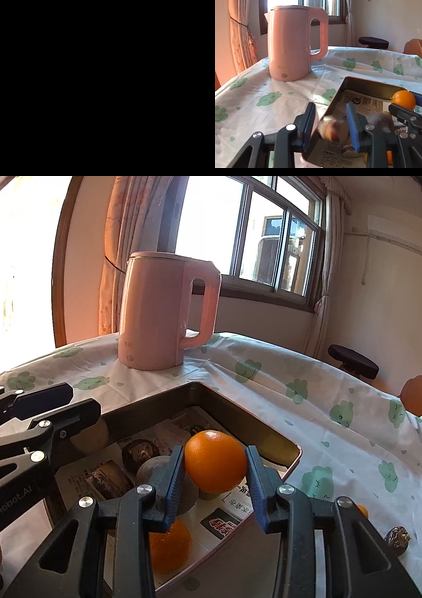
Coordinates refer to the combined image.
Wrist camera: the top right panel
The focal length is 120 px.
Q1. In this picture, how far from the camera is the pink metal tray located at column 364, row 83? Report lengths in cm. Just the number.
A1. 23.8

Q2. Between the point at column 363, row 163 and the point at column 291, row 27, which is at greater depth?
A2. point at column 291, row 27

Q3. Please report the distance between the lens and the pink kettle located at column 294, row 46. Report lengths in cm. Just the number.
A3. 29.7

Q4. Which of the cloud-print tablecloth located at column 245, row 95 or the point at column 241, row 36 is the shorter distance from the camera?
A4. cloud-print tablecloth located at column 245, row 95

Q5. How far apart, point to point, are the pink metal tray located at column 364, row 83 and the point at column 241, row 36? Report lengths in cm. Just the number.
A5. 82.5

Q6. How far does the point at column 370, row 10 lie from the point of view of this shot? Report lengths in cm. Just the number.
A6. 188.3

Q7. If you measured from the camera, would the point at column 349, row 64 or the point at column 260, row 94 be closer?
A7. point at column 260, row 94

